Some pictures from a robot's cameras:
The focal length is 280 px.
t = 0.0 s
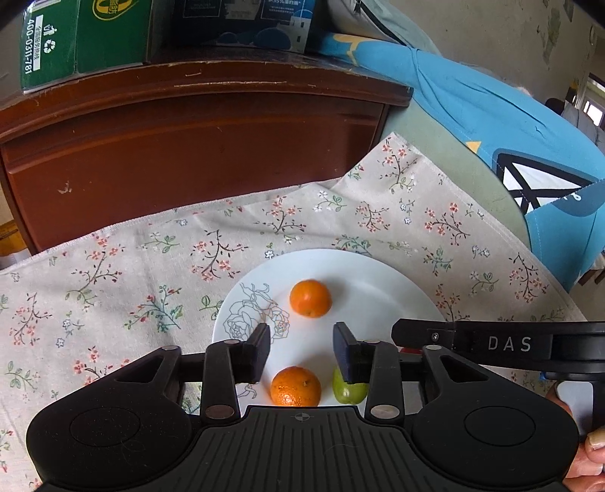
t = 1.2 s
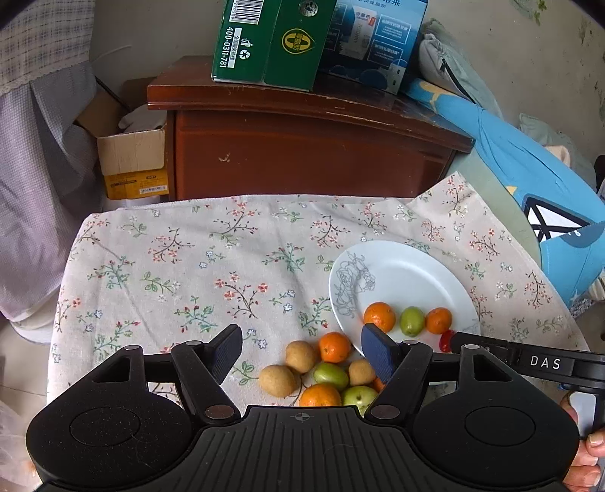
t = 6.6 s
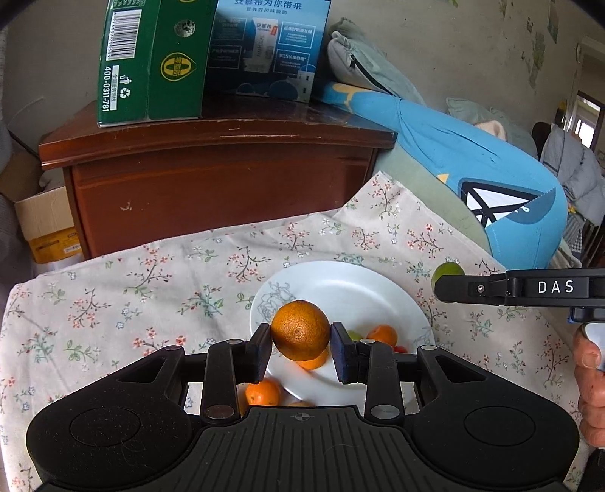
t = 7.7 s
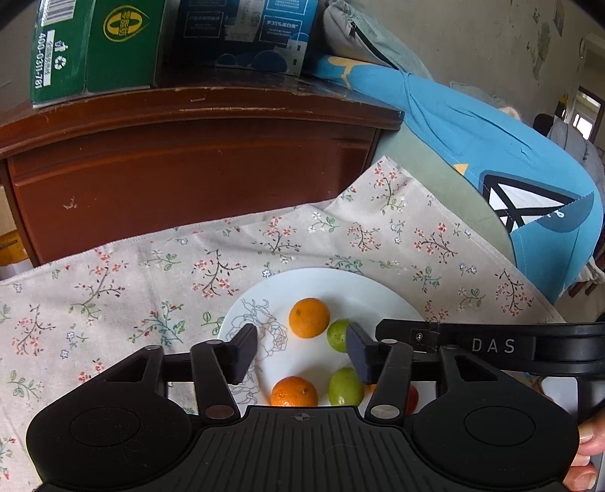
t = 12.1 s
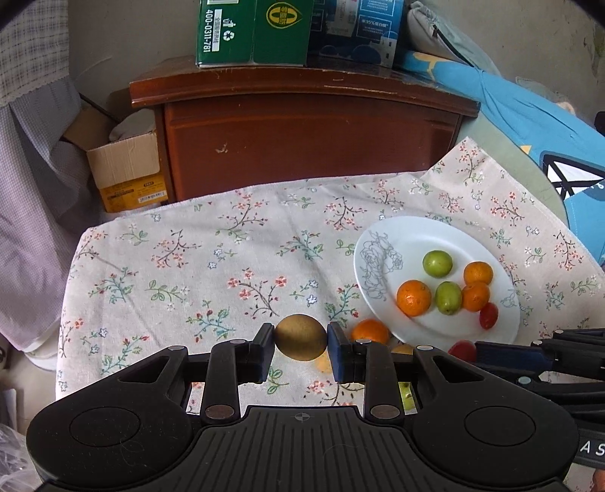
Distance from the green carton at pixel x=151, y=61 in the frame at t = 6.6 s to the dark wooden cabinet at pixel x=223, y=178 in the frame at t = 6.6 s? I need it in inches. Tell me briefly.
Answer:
Roughly 6.8 inches.
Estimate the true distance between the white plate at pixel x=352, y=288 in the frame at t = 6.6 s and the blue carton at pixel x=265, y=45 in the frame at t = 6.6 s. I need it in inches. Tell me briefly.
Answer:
~18.6 inches
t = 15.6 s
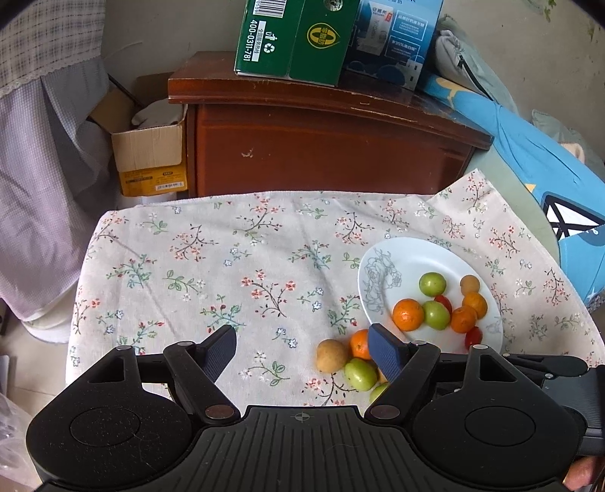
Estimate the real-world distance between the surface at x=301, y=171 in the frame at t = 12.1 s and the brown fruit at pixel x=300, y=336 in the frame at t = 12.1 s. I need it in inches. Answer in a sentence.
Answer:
That's roughly 10.8 inches.
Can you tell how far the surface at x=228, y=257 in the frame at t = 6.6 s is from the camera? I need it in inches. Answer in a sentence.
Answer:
I'd estimate 13.6 inches.
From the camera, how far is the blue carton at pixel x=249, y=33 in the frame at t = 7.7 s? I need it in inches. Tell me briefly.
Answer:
13.8 inches.
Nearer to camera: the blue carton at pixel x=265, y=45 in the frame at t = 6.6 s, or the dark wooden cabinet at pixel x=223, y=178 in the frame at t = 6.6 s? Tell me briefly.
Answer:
The dark wooden cabinet, it seems.
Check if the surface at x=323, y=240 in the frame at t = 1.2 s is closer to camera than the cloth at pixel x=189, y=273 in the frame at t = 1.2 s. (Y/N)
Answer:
N
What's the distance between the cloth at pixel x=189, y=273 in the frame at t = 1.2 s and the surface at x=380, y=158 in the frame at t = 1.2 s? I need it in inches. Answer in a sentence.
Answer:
I get 12.3 inches.
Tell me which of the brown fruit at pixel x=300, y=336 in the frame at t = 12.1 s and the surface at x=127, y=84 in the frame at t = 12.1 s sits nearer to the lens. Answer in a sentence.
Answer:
The brown fruit at pixel x=300, y=336 in the frame at t = 12.1 s is closer to the camera.
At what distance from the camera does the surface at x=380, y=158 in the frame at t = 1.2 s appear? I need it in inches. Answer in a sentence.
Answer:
It's 15.6 inches away.
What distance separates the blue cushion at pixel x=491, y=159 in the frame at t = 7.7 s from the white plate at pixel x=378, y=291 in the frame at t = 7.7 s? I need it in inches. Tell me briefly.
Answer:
Around 7.9 inches.
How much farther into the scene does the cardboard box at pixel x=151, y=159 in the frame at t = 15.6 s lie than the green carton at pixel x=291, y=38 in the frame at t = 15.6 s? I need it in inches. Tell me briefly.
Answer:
7.0 inches.
